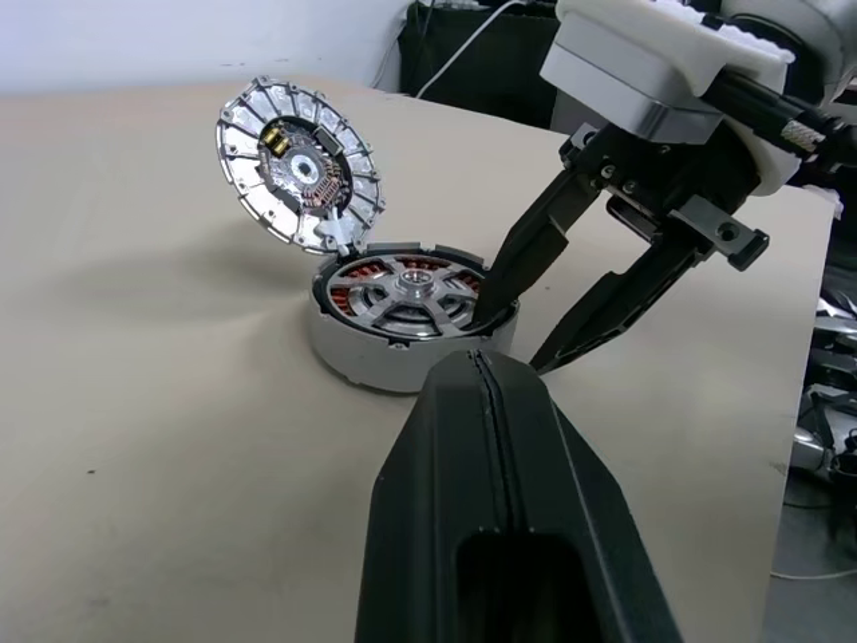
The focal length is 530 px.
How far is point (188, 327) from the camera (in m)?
0.238
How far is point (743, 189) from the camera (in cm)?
17.3
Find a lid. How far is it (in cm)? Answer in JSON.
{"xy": [299, 166], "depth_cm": 24.9}
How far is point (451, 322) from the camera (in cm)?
21.4
